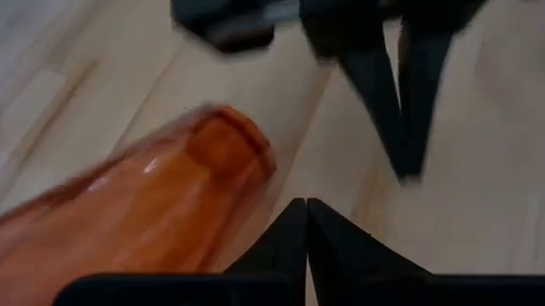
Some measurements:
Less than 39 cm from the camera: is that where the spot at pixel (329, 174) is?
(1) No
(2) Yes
2
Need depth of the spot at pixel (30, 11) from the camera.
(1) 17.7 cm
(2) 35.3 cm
2
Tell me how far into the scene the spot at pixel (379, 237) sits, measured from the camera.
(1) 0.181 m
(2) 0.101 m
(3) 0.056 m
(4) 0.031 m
1
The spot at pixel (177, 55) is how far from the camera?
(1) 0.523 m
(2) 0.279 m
2
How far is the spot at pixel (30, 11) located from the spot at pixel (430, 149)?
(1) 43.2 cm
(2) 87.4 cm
1
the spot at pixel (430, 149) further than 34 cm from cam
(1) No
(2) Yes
1
